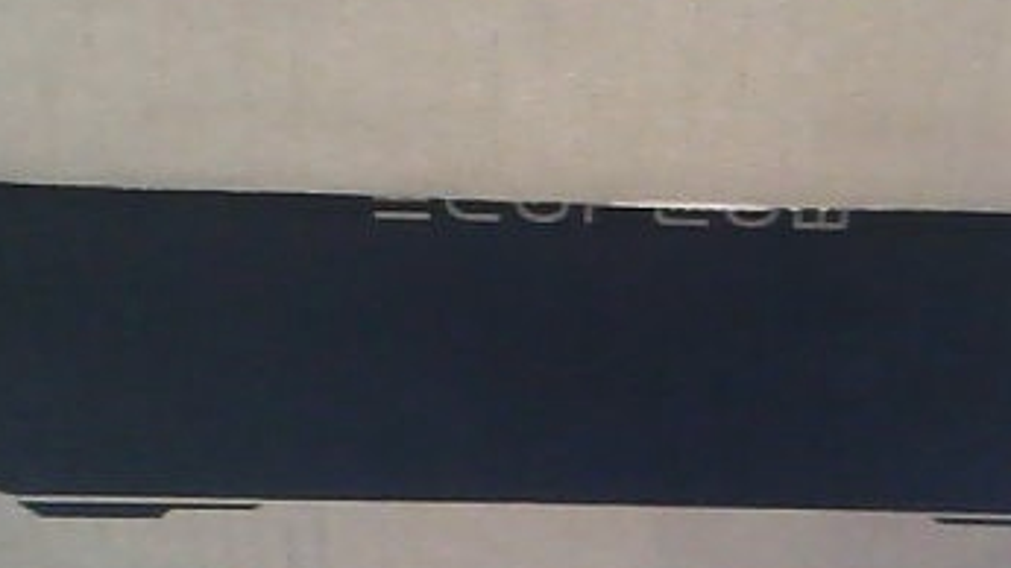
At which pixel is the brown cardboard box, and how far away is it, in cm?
(159, 197), 25.0 cm
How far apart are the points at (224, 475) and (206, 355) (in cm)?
2.8
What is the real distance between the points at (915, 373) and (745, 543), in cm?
5.1
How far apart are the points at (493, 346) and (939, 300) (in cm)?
8.2
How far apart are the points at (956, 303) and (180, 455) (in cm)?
15.0
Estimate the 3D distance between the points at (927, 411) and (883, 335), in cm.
2.0
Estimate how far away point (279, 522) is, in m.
0.286
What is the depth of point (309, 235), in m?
0.254
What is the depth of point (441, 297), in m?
0.261
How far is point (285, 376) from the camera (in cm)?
26.9
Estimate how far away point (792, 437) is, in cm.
27.8
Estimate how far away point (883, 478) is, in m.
0.283
